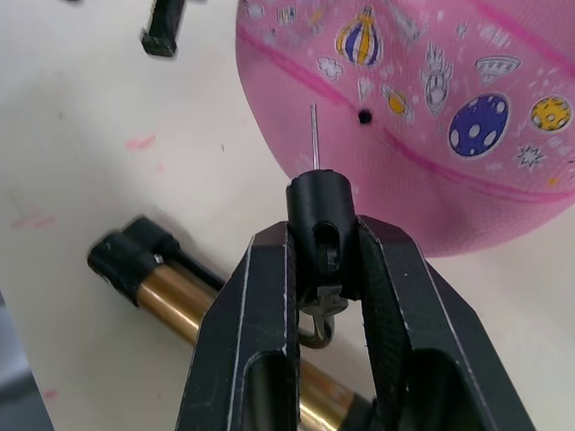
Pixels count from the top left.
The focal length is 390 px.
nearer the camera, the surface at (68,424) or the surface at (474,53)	the surface at (474,53)
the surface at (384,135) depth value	16cm
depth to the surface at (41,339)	24cm
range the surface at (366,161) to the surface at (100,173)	20cm
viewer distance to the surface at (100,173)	27cm
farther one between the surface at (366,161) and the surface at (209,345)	the surface at (366,161)
